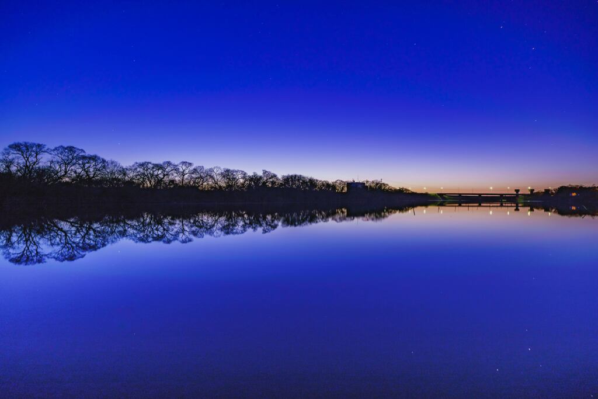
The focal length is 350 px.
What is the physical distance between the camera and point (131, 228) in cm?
2591

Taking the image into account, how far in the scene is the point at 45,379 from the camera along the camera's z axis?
4.71 m

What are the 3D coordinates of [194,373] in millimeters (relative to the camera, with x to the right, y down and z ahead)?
(-1443, 2396, 4793)

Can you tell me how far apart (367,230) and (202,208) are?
141 ft

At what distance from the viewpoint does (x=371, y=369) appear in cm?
492

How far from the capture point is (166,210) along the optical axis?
182ft

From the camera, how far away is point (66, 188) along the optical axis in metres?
64.6

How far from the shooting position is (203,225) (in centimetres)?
2817

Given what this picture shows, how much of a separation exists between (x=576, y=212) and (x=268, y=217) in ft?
154

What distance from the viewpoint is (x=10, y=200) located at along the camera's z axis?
1977 inches

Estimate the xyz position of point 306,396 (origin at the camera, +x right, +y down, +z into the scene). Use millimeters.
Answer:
(89, 2414, 4258)

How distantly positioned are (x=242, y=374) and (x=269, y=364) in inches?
17.8

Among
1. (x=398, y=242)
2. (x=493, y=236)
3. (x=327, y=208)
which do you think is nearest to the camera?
(x=398, y=242)

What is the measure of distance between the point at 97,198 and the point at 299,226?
5794 centimetres

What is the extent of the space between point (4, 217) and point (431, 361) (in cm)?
4527

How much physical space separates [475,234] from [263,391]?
73.5 feet

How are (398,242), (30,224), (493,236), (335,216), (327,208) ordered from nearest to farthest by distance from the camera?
1. (398,242)
2. (493,236)
3. (30,224)
4. (335,216)
5. (327,208)

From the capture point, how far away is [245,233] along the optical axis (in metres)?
22.5

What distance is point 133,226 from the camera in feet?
89.4

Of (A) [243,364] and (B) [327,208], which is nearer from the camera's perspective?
(A) [243,364]

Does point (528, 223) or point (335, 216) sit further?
point (335, 216)

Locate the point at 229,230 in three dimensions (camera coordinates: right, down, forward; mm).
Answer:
(-4894, 2189, 24625)

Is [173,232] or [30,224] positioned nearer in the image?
[173,232]
